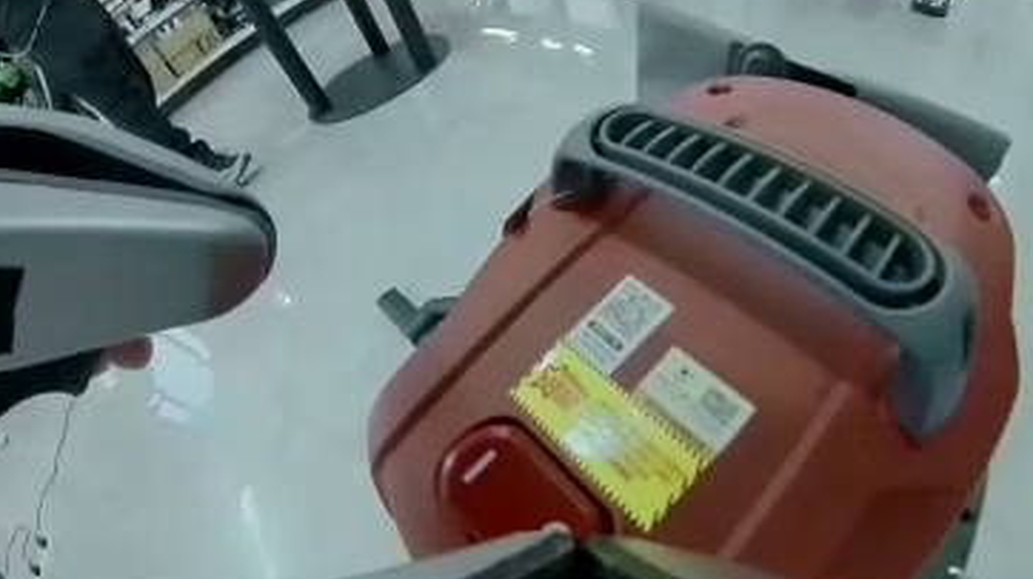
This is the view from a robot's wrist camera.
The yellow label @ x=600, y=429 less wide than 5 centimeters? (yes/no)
Yes
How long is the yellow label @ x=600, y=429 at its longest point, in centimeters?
Best guess, 5.8 centimeters.
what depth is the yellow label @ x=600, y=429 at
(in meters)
Close to 0.122 meters.
